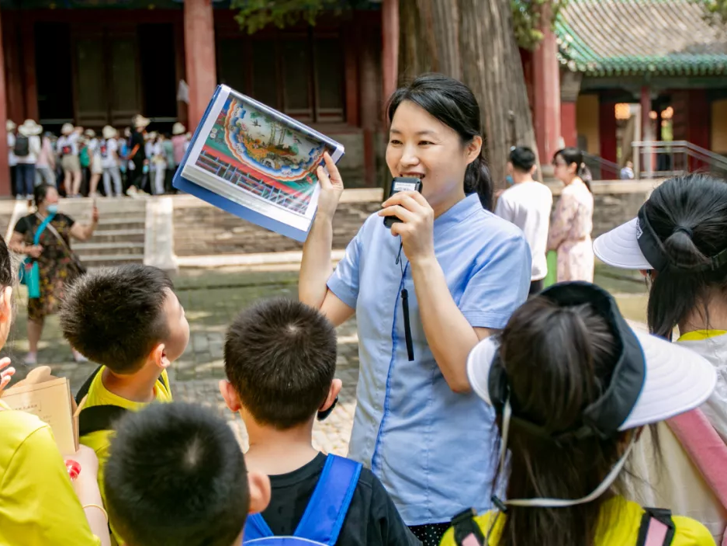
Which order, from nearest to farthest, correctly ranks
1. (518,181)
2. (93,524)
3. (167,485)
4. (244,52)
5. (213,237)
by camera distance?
(167,485) → (93,524) → (518,181) → (213,237) → (244,52)

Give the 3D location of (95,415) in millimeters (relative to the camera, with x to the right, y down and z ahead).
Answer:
(-636, 337, 2148)

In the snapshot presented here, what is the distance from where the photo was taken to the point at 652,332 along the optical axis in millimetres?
2101

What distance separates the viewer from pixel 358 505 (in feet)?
5.80

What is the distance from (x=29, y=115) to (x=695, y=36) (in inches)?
663

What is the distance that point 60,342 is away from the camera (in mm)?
8735

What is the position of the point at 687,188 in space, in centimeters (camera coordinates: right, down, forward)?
(72, -19, 202)

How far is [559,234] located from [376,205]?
9260 millimetres

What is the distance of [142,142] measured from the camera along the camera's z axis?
1780cm

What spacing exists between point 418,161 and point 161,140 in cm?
1616

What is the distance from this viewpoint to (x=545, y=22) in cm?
1891

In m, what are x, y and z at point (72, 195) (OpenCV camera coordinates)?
(-5.50, -1.47, 17.12)

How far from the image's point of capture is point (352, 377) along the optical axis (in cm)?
722

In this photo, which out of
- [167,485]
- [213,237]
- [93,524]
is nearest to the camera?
[167,485]

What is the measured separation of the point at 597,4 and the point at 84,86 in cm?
1387

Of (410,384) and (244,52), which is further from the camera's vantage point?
(244,52)

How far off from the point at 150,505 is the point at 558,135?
1898cm

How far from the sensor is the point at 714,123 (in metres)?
25.9

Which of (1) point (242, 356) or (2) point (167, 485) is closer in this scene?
(2) point (167, 485)

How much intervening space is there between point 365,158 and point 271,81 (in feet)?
9.08

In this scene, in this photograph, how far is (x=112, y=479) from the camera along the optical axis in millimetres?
1372

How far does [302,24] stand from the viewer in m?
20.2

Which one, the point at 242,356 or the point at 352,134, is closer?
the point at 242,356
